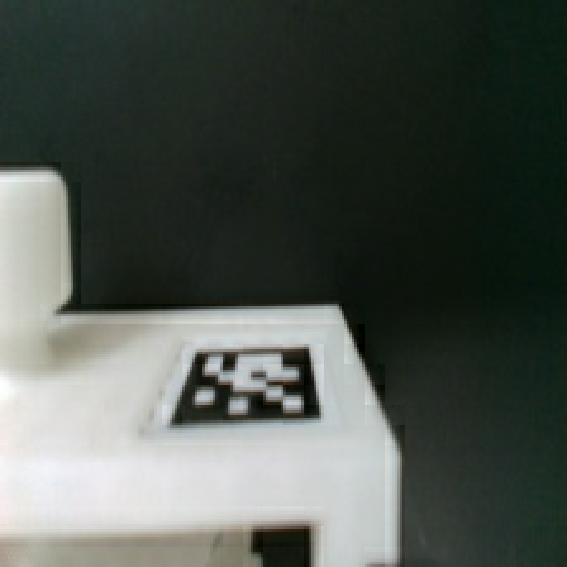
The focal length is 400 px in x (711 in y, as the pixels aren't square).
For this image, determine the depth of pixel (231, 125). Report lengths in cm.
8.8 cm

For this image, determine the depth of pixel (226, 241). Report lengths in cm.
9.1 cm

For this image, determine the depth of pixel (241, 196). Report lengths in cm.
9.0 cm

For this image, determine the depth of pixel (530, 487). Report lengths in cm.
10.0 cm

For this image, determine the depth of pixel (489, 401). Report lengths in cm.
9.7 cm

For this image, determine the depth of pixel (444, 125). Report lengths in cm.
8.9 cm

